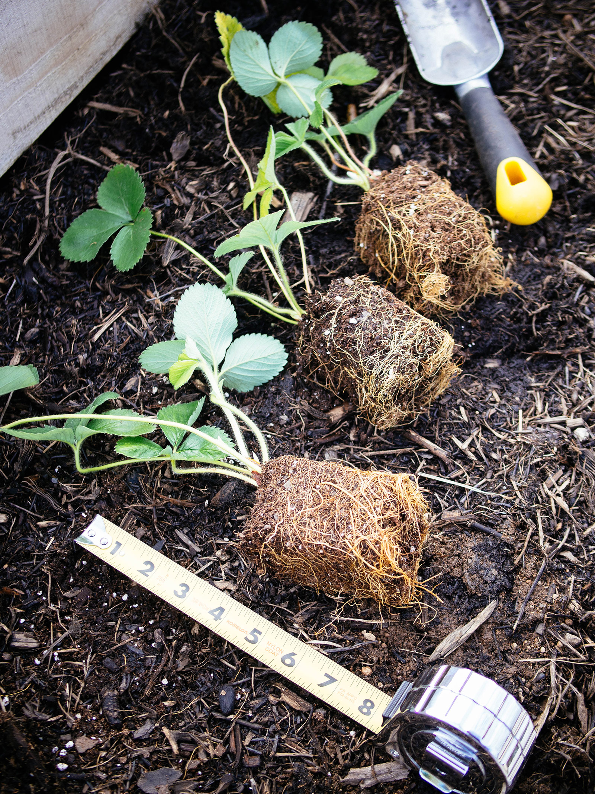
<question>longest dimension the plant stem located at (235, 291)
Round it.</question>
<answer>Around 5 inches, longest side.</answer>
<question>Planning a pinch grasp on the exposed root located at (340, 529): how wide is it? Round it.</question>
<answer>3 inches or so.</answer>
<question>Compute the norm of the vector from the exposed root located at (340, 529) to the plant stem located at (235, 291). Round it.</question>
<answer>My estimate is 7 inches.</answer>
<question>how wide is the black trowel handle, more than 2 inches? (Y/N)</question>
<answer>N.</answer>
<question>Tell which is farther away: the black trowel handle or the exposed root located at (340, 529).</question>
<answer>The black trowel handle, by depth.</answer>
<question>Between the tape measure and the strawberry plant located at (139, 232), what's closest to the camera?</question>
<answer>The tape measure is the nearer one.</answer>
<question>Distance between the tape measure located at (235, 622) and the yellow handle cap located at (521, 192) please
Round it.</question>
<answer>It's about 14 inches.</answer>
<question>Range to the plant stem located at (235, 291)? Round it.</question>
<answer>Depth: 18 inches.</answer>
